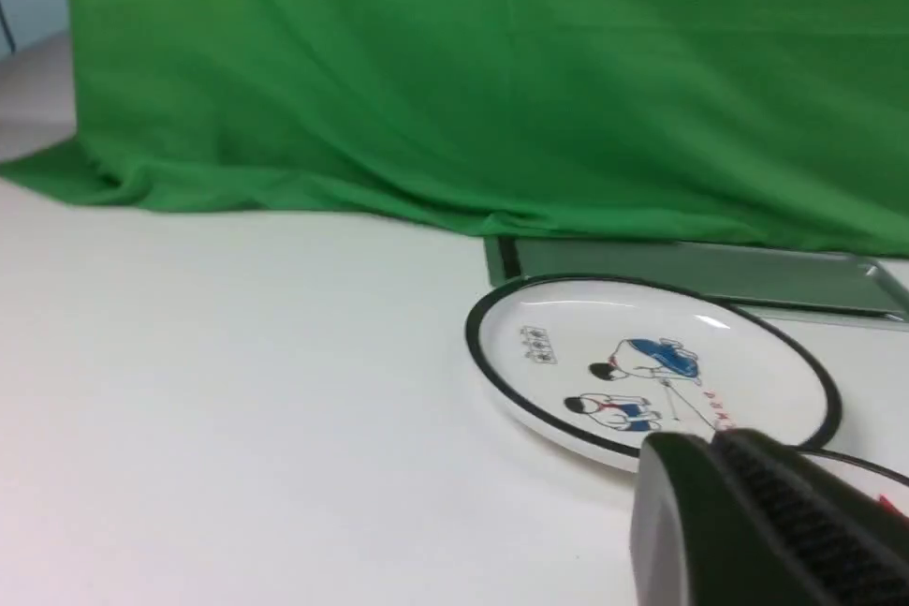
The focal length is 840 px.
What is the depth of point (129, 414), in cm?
41.6
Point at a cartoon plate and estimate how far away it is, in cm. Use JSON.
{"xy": [617, 359], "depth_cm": 48.5}
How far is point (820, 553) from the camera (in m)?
0.09
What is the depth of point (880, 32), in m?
0.61
